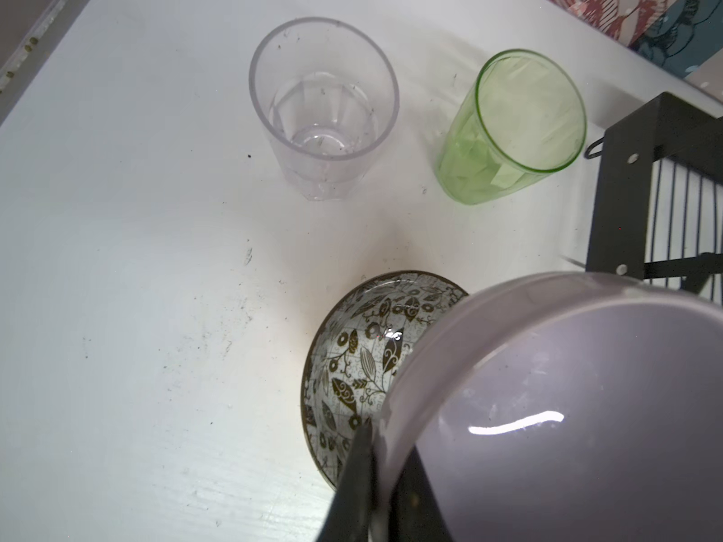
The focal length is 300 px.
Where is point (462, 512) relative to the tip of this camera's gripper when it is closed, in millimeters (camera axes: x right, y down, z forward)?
(31, 31, 13)

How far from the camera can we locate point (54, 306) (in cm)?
21.7

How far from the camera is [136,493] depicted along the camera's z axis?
0.685ft

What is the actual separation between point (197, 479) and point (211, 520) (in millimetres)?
26

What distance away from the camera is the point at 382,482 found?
0.234ft

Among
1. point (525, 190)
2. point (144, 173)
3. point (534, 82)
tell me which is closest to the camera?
point (534, 82)

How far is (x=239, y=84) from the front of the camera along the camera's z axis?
0.844 feet

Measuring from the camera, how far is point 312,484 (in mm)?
224

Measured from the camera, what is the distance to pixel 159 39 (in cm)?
25.3

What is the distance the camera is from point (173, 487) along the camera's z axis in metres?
0.212

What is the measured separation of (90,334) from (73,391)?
1.35 inches

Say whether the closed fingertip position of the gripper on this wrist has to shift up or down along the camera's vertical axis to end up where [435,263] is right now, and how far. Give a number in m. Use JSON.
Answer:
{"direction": "up", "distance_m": 0.055}

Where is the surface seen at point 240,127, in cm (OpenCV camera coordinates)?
(-9.7, -10.9, 25.2)

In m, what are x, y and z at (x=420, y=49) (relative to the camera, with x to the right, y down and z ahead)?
(0.059, -0.203, 0.291)

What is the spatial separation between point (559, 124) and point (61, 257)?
360 millimetres

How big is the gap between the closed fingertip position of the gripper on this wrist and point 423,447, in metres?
0.020

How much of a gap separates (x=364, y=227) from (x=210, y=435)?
180 mm

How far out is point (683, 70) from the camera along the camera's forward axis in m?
0.363

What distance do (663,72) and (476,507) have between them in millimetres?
502

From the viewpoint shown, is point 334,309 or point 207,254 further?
point 207,254

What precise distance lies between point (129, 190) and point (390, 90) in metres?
0.199

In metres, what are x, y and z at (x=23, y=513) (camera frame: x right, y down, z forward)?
(-0.202, 0.136, 0.200)

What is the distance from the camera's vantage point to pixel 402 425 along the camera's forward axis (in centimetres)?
7.1

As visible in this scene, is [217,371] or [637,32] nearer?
[217,371]

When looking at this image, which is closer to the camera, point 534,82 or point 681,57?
point 534,82

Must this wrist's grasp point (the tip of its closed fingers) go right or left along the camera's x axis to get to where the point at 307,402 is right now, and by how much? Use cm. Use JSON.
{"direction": "left", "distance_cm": 3.1}

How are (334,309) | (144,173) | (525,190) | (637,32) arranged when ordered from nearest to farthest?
(334,309), (144,173), (525,190), (637,32)
